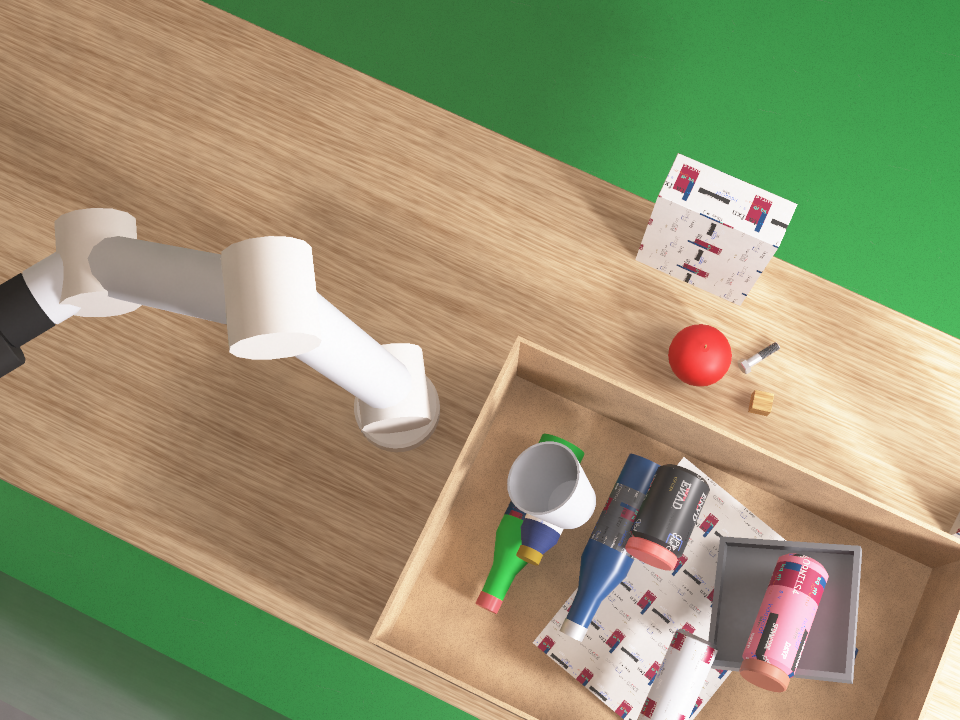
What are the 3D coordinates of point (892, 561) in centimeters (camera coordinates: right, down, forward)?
(52.9, 25.8, 168.2)

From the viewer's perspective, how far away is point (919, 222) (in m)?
2.80

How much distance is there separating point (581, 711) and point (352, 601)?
319mm

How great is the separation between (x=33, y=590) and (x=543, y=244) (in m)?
1.33

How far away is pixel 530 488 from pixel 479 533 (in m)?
0.16

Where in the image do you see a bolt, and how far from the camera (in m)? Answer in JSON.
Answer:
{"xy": [757, 358], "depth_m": 1.738}

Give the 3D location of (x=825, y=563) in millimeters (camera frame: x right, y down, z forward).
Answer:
(413, 243, 1567)

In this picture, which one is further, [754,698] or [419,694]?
[419,694]

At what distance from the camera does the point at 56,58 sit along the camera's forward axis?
6.113ft

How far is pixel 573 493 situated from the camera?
4.869 ft

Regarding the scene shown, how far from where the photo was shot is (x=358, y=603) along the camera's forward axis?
5.475 ft

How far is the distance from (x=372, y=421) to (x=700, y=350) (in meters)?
0.43

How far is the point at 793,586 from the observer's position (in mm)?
1503

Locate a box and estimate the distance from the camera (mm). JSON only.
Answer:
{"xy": [713, 229], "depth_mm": 1582}

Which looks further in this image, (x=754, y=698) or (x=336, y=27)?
(x=336, y=27)

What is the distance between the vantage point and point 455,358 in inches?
68.97

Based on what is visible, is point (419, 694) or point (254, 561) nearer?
point (254, 561)

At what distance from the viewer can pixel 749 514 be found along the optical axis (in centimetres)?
162.8

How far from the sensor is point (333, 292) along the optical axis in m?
1.77
